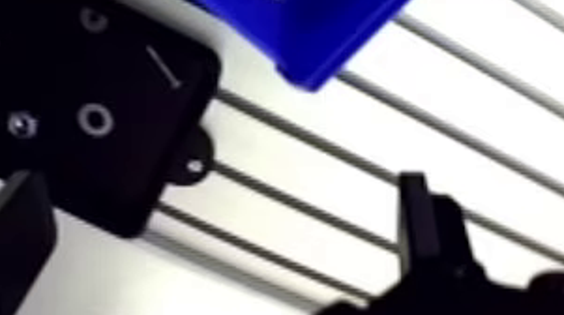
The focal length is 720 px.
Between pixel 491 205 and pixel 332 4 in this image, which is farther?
pixel 491 205

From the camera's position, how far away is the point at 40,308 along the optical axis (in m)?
0.547

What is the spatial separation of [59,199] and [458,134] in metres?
0.279

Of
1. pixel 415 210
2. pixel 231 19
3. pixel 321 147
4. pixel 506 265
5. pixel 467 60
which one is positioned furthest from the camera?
pixel 506 265

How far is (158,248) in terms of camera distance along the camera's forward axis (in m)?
0.514

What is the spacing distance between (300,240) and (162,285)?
11.1cm

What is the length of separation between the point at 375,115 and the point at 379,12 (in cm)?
11.5

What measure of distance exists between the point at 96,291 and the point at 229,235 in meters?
0.116

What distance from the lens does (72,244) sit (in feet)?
1.686

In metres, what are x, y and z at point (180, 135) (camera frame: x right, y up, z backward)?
(-0.065, 0.013, -0.459)

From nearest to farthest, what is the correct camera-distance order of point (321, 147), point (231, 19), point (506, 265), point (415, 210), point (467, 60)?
1. point (415, 210)
2. point (231, 19)
3. point (467, 60)
4. point (321, 147)
5. point (506, 265)

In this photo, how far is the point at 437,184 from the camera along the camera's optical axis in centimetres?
48.4

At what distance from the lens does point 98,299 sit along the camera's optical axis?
538 millimetres

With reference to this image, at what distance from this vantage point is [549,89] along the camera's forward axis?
44.3 centimetres

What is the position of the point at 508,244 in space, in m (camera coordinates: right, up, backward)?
(0.166, -0.066, -0.510)

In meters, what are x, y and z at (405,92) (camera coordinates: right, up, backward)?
(0.078, 0.041, -0.449)

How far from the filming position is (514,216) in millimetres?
497

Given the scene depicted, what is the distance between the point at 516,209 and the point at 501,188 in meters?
0.022

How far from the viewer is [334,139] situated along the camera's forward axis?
470 millimetres

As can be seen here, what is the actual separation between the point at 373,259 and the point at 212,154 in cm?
14.3

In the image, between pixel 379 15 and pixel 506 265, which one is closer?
pixel 379 15

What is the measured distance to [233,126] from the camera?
1.539 ft

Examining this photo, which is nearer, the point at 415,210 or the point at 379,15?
the point at 415,210
